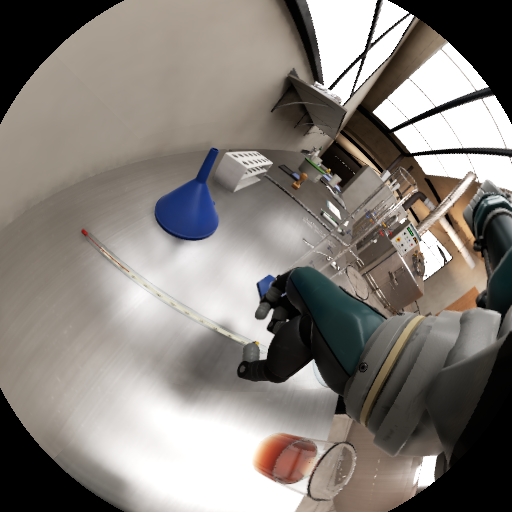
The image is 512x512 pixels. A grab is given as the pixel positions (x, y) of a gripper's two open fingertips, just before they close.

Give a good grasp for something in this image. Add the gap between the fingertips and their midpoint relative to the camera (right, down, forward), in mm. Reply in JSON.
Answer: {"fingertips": [[191, 164], [218, 175]], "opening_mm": 41, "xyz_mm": [-69, -116, 208]}

